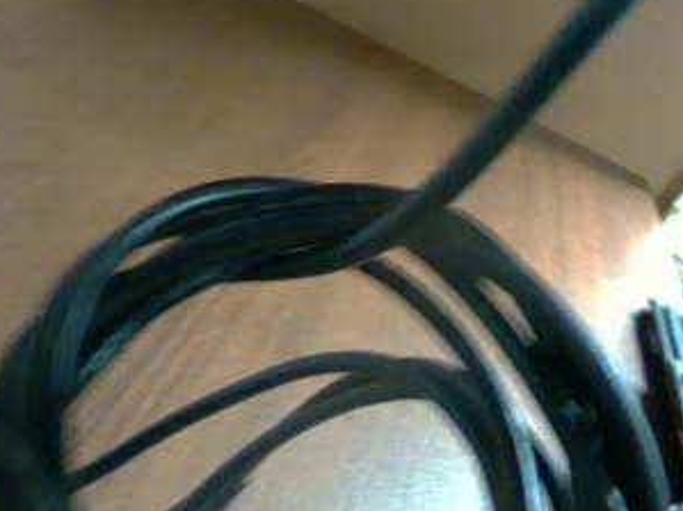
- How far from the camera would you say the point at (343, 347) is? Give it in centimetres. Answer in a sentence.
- From the viewpoint of this photo, the point at (343, 347) is 46.5 centimetres away.
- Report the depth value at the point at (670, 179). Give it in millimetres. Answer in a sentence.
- From the lens, the point at (670, 179) is about 940 millimetres away.
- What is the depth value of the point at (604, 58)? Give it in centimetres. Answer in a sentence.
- The point at (604, 58) has a depth from the camera of 89.6 centimetres.
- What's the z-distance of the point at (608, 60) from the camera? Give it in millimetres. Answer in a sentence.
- The point at (608, 60) lies at roughly 895 millimetres from the camera.
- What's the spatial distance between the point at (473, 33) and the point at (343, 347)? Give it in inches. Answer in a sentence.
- The direct distance between the point at (473, 33) and the point at (343, 347) works out to 23.1 inches.
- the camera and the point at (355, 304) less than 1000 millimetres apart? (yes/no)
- yes
